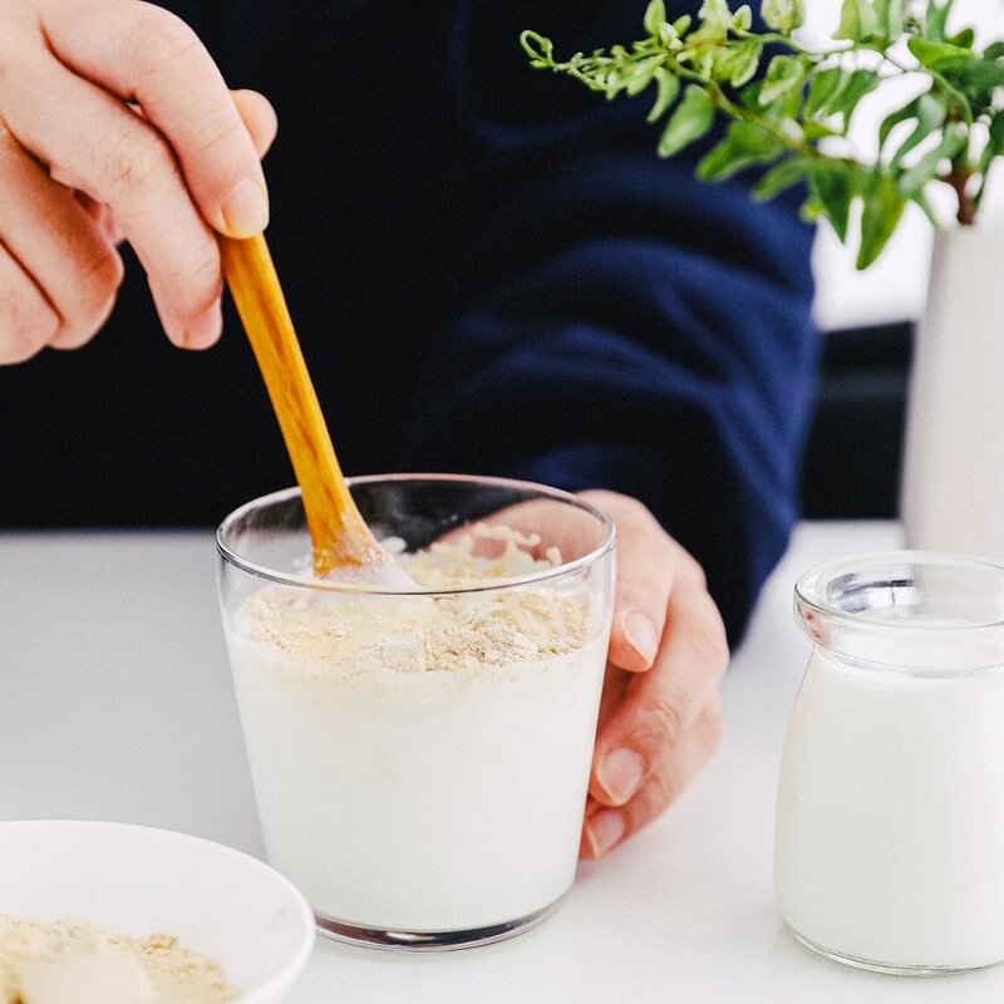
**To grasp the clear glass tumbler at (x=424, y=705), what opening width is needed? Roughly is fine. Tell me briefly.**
I'd say 7 centimeters.

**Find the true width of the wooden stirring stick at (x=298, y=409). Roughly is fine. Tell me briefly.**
The wooden stirring stick at (x=298, y=409): about 1 centimeter.

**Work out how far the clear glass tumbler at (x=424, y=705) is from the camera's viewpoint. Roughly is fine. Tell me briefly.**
It's 44 centimeters away.

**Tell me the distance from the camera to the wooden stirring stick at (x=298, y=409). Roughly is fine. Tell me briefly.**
Around 49 centimeters.

